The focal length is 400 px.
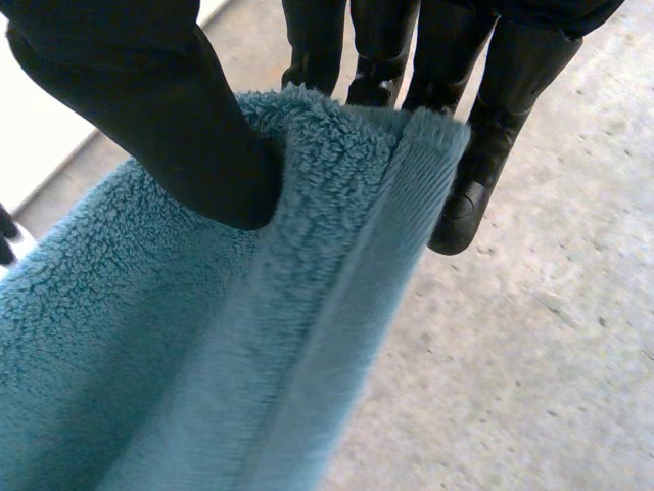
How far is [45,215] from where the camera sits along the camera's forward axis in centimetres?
84.1

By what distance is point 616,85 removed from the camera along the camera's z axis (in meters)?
0.662

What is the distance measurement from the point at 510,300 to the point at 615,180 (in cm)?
25.5

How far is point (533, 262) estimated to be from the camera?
2.046ft

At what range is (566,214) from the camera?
63.1cm

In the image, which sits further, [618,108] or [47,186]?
[47,186]

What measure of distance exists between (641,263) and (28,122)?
3.534 feet

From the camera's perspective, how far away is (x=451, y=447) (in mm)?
584

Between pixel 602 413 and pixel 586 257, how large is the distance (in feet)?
0.733

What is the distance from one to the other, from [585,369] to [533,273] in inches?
5.96

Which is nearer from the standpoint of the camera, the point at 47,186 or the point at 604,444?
the point at 604,444

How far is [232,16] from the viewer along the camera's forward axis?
87.0 cm

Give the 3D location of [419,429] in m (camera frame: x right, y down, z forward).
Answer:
(0.144, 0.279, 0.598)

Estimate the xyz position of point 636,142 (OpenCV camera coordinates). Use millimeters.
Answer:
(499, -158, 636)

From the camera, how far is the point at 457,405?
596mm

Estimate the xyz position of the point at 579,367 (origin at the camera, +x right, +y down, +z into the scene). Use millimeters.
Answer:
(371, 181, 576)

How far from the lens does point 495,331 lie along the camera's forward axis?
24.05 inches

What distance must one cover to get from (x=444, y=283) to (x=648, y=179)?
35.4cm

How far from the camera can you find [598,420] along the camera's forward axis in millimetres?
556

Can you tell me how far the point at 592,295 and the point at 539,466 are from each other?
25.8 cm

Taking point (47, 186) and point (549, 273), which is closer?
point (549, 273)
